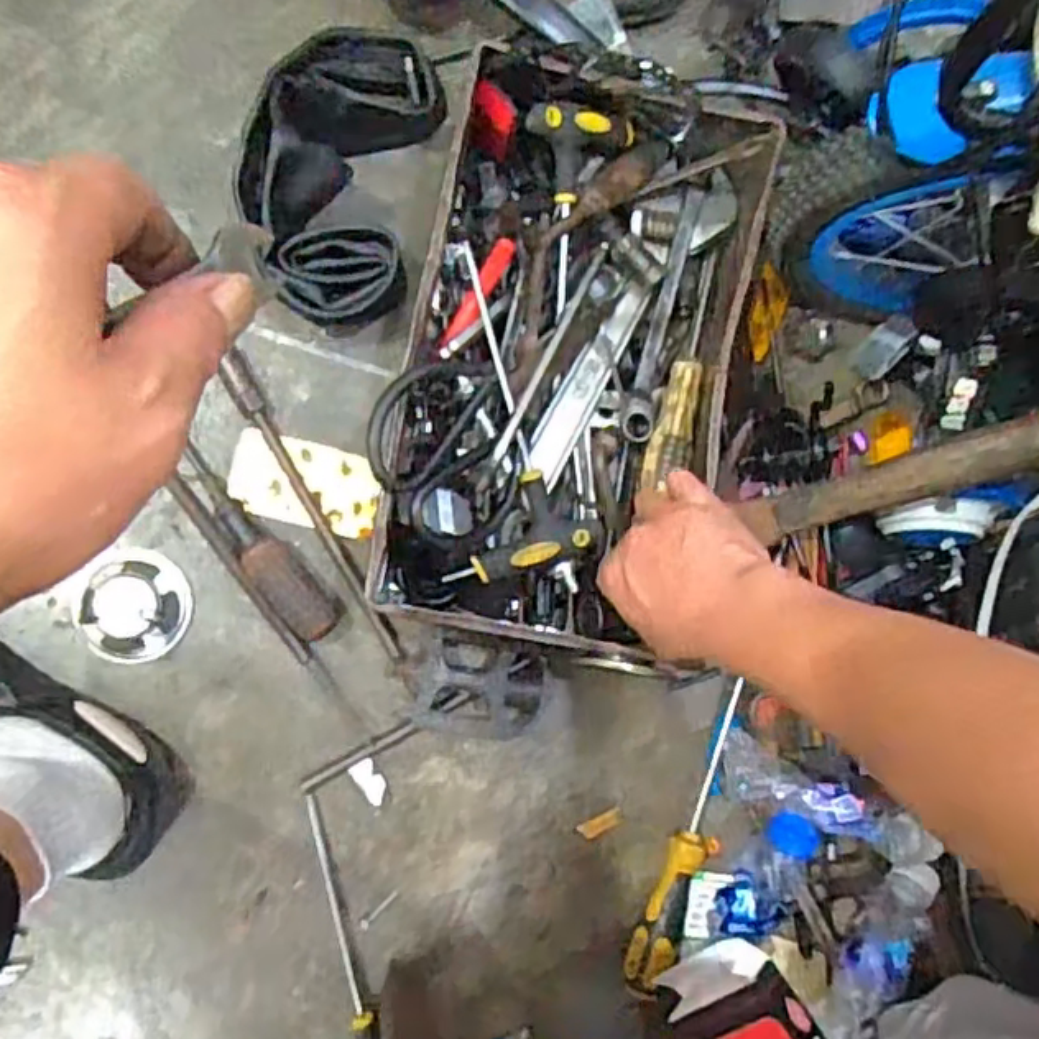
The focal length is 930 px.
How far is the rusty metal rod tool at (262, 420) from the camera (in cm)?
64.5
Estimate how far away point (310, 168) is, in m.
0.591
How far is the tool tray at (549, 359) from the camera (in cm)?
62.3
